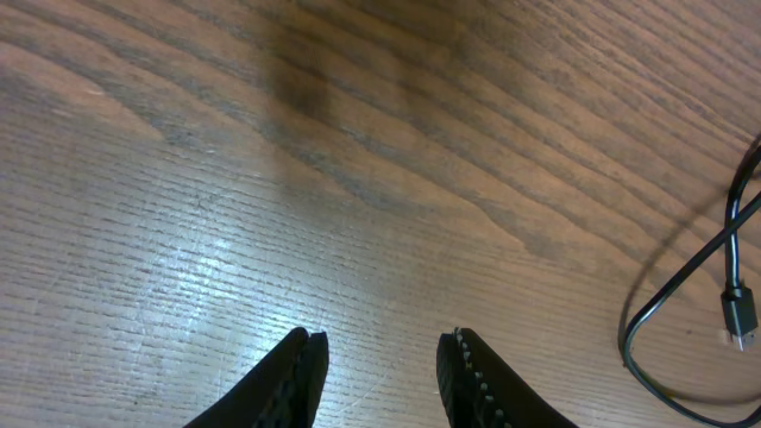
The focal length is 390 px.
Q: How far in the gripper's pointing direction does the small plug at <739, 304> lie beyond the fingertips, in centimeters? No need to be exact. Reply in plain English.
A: The along-axis distance from the fingertips to the small plug at <739, 304> works out to 11cm.
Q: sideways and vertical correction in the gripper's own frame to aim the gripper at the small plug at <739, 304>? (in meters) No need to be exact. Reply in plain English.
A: To center the small plug at <739, 304> on the tool axis, the gripper moves 0.21m right and 0.07m down.
